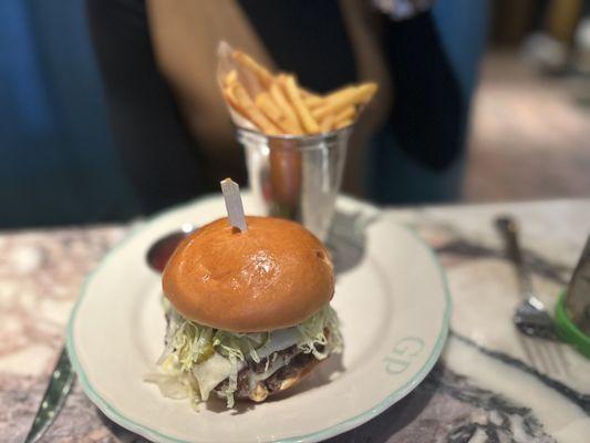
> How big is the depth gap between point <459, 256> and the brioche bun located at <249, 275>, in centimeters? Just the number.
18.5
> i need the depth for the fork
(Unit: centimeters) Just the number.
61.8
> depth of the metal fry cup
(Unit: centimeters) Just the number.
64.9
> Point <26, 239> or point <100, 372>: which one is nearer the camera?
point <100, 372>
> Between the metal fry cup located at <297, 174> and the brioche bun located at <249, 275>, what's the distance, in centimeters? Just the number.
15.5
> If I'm looking through this camera, how far away is point <358, 374>, in centimeters? Just the number.
55.2
> need distance point <358, 374> to the fork located at <531, 310>
(Unit: centimeters) Just the number.
15.7
> What's the as-the-crow-flies distance from point <100, 372> to point <26, 239>, in centimeters? Just the number.
23.7
